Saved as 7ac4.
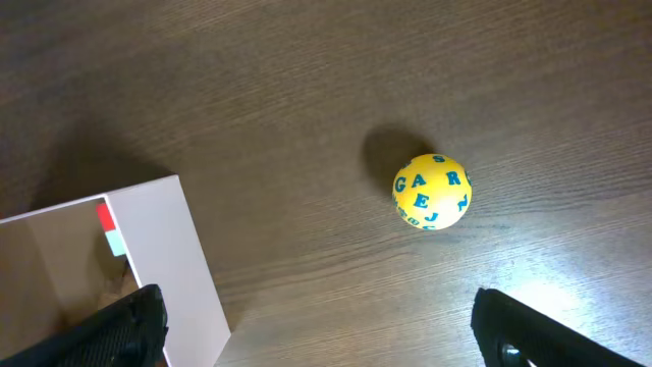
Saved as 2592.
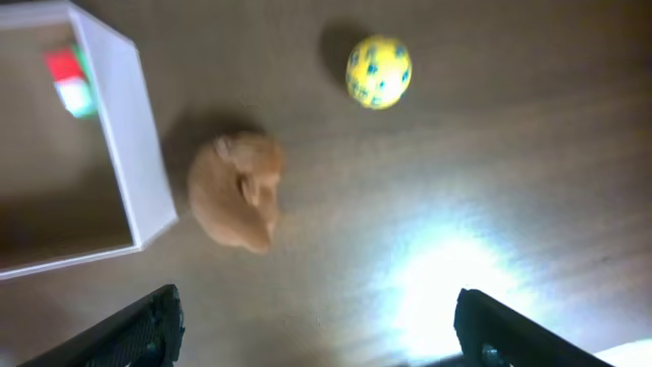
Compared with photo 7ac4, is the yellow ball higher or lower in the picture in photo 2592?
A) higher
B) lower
A)
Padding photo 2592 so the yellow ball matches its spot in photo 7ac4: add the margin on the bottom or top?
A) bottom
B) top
B)
